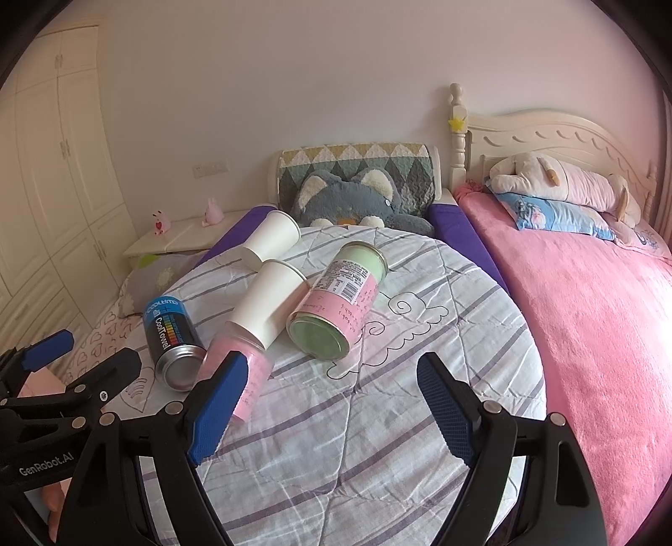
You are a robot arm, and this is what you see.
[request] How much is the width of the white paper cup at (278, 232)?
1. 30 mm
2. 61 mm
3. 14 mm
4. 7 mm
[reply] 2.
